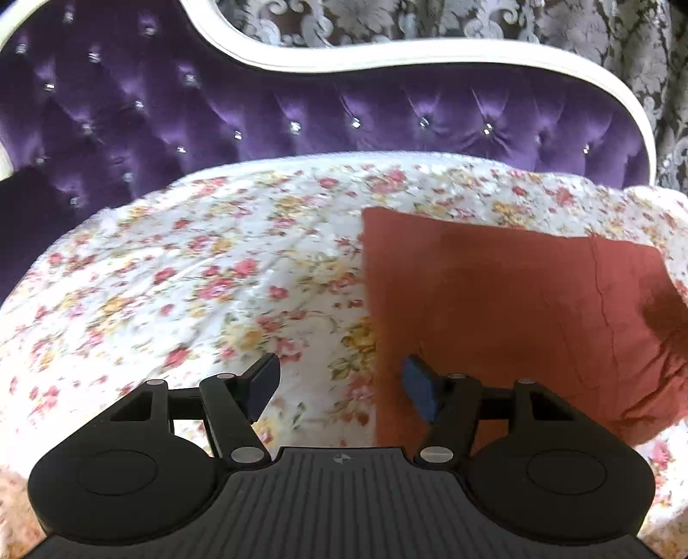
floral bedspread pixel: (193, 280)
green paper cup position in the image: not in view
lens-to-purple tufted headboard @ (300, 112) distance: 449mm
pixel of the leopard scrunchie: no leopard scrunchie in this image
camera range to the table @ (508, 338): not in the image
